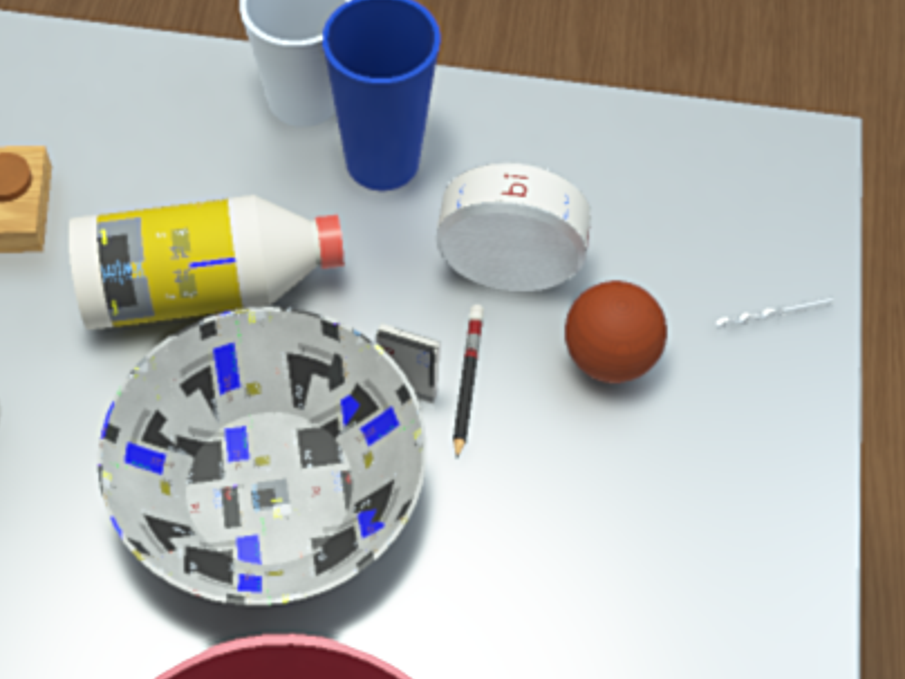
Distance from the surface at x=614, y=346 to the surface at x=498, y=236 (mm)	89
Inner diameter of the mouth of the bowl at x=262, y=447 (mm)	164
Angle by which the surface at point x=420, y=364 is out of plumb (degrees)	0
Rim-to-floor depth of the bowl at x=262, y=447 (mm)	47
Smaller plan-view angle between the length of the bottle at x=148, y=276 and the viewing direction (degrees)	77
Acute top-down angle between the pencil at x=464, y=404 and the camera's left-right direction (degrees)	83
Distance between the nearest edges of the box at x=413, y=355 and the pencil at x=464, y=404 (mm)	12
